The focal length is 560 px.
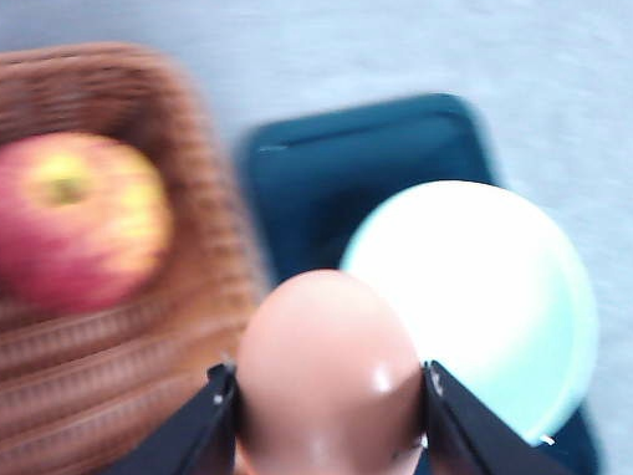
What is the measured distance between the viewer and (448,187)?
294 mm

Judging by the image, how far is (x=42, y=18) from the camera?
1.024 feet

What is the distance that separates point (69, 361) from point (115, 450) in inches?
1.83

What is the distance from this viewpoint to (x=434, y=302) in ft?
1.074

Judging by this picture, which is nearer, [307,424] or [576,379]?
[307,424]

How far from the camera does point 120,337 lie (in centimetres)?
27.6

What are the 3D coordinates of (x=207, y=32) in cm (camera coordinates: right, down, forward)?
(-6.5, -12.1, 34.0)

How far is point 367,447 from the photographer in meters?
0.109

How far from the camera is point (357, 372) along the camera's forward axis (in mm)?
109

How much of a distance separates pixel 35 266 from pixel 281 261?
5.24 inches

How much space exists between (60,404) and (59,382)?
0.033 ft

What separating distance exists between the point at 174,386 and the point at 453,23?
0.994 ft

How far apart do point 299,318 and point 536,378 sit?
22.9 centimetres

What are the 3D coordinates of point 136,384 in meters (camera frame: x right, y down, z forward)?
(-0.086, 0.071, 0.273)

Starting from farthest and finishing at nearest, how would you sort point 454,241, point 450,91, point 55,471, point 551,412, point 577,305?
point 450,91 → point 454,241 → point 577,305 → point 551,412 → point 55,471

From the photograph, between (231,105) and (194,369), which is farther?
(231,105)

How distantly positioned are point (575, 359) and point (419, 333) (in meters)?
0.082

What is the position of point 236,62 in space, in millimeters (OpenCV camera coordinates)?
(-47, -104, 341)

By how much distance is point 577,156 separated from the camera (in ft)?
1.318

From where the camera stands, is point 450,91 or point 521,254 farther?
point 450,91

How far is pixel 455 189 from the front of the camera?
296 mm

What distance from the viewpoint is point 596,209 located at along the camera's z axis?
1.298 feet

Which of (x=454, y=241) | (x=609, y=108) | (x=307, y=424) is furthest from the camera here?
(x=609, y=108)
